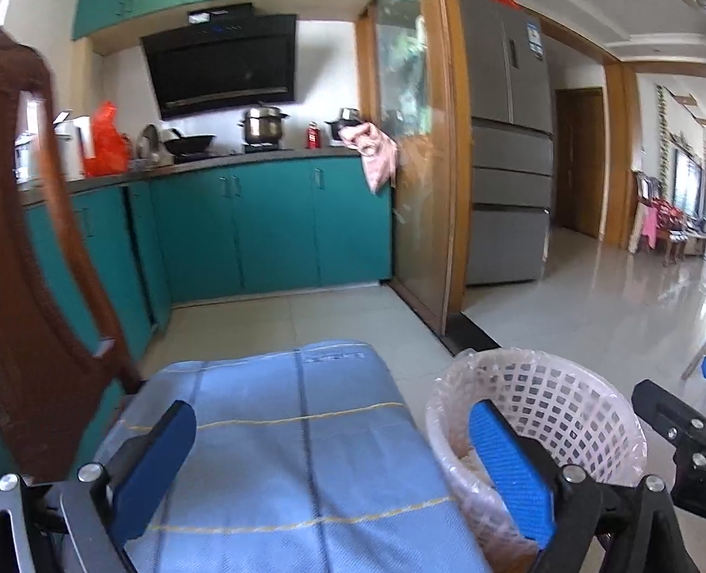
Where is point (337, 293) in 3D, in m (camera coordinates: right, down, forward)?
(-0.086, 0.035, 1.850)

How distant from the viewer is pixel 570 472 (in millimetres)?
68

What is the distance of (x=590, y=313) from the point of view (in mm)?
1626

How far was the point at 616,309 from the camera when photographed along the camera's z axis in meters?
1.678

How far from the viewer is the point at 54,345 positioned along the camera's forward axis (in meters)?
0.259

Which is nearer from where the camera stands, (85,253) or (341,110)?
(85,253)

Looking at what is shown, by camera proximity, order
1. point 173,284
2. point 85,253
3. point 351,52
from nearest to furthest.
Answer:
point 85,253
point 173,284
point 351,52

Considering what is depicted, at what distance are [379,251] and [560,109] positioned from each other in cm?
408.5

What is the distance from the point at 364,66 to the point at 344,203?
3.349ft

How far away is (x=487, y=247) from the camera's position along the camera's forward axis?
1.818m

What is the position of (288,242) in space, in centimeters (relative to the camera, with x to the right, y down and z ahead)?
(-33.1, -23.0, 170.4)

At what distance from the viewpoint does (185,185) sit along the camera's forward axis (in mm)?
1464

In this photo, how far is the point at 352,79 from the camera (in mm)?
1930

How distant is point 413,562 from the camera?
0.207 meters

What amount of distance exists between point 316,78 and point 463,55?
3.592 ft

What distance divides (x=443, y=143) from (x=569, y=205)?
3851 mm

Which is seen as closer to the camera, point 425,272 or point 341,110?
point 425,272

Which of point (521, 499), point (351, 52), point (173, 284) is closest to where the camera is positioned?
point (521, 499)

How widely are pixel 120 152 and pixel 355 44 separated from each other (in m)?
1.664

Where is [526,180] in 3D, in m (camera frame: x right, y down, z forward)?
(1.030, -0.640, 1.732)

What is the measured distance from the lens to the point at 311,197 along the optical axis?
1652 mm

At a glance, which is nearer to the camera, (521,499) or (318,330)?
(521,499)

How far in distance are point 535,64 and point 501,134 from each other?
1.973 feet
